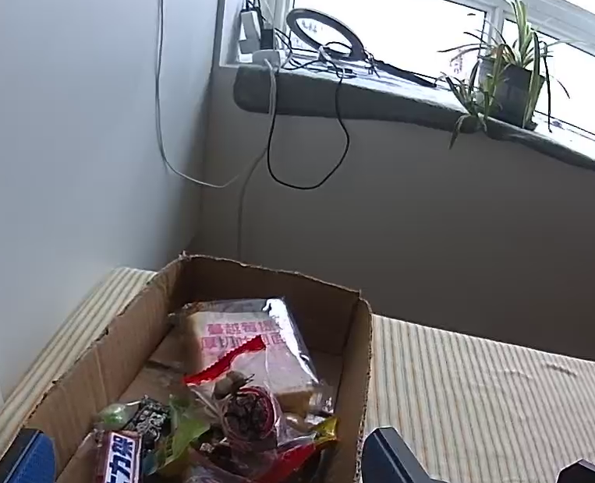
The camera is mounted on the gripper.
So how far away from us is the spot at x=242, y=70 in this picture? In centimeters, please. Around 78.1 cm.
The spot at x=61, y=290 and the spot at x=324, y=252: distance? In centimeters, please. Around 56.1 cm.
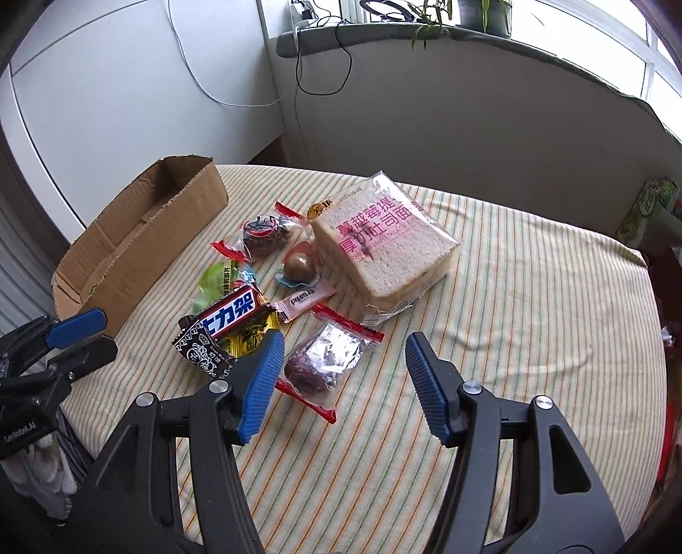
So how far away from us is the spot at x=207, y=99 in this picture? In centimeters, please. Around 44.0 cm.
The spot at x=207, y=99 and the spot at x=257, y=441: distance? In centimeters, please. Around 62.7 cm.
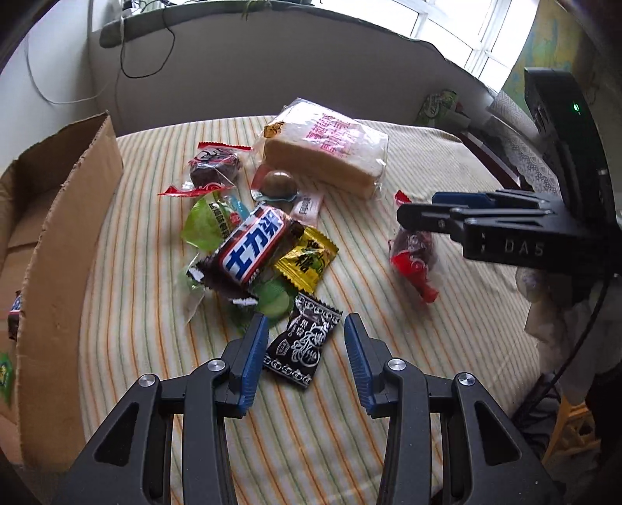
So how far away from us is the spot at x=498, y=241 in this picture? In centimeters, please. Around 8.3 cm.
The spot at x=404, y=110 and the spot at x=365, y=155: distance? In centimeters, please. Around 78.2 cm.
